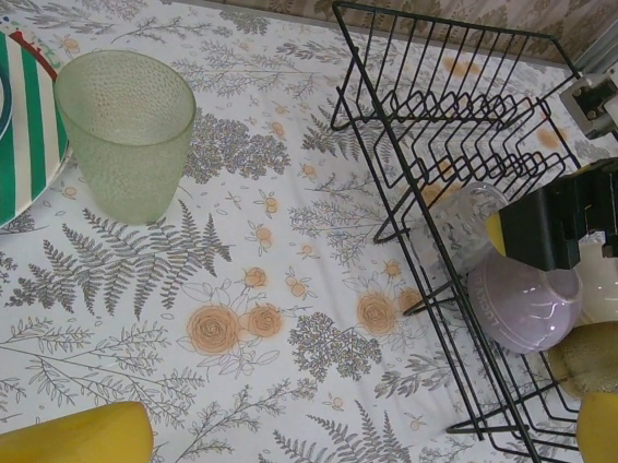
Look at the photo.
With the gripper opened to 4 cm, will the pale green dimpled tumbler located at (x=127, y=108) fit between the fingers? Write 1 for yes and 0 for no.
0
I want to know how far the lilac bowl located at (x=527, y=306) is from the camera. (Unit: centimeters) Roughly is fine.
It's about 38 cm away.
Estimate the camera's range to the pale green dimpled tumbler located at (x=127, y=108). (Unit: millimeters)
About 307 mm from the camera.
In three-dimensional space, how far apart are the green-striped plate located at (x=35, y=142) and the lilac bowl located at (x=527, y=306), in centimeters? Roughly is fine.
Straight line: 43 cm.
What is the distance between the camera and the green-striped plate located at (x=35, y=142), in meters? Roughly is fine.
Estimated at 0.33 m.
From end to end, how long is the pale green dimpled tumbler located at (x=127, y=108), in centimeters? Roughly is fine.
close to 12 cm
